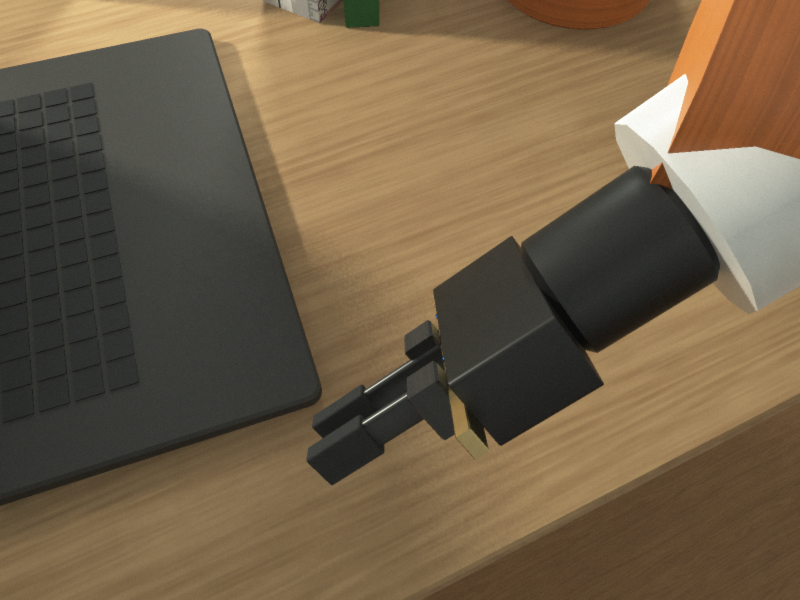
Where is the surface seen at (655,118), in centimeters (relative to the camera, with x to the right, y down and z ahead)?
(8.3, -5.9, 20.9)

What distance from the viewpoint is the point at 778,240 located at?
0.631 feet

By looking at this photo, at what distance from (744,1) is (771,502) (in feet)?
3.362

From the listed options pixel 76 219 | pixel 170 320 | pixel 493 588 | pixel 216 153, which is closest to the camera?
pixel 170 320

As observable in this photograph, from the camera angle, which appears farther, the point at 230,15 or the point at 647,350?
the point at 230,15

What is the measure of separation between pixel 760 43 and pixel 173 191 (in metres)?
0.365

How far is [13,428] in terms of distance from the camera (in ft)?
1.152

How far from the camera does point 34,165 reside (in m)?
0.449

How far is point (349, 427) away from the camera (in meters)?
0.253

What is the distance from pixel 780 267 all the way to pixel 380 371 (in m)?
0.233

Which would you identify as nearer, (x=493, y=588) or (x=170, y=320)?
(x=170, y=320)

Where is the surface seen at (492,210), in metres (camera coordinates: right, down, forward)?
(0.064, -0.062, 0.449)

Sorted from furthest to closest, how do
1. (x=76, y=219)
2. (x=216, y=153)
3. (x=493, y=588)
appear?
(x=493, y=588) → (x=216, y=153) → (x=76, y=219)

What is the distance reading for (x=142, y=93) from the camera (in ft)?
1.602

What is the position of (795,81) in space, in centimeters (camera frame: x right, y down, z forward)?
(10.7, -5.9, 17.5)

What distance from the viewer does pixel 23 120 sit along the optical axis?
47.1 cm

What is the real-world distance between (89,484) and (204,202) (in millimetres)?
190

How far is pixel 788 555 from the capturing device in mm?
950

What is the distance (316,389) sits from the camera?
1.199 ft

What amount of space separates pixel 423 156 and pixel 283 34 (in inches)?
7.09

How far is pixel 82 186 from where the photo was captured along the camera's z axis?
44.0 cm

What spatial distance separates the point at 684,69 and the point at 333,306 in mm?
243

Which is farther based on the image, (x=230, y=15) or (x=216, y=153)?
(x=230, y=15)
